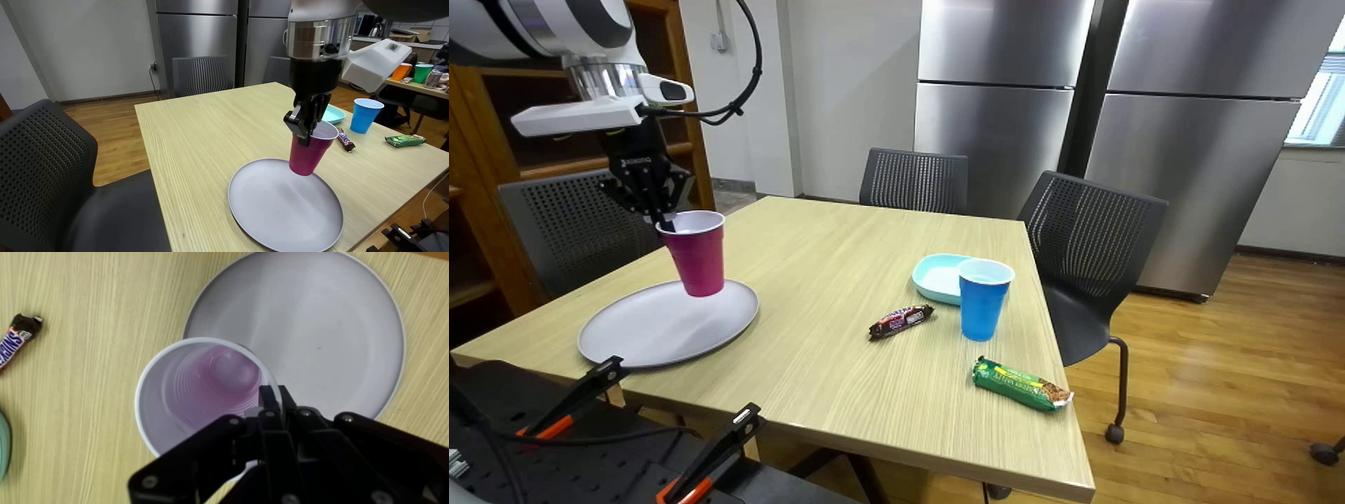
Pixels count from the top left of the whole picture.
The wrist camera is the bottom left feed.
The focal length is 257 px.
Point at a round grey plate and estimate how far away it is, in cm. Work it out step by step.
Location: (315, 332)
Edge pixels: (222, 271), (401, 374)
Size in pixels = √((401 − 222)² + (374 − 271)²) = 207 px
True size ≈ 24.8 cm
Distance = focal length × true size / size in pixels = 257 × 24.8 / 207 = 30.8 cm
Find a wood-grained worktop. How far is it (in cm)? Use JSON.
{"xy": [105, 357], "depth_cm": 35.9}
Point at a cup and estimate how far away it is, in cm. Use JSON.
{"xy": [196, 392], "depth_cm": 22.9}
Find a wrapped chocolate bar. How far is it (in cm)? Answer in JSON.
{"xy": [15, 339], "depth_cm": 35.4}
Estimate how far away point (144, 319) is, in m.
0.337
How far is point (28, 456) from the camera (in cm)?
42.6
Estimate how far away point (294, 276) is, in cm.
29.8
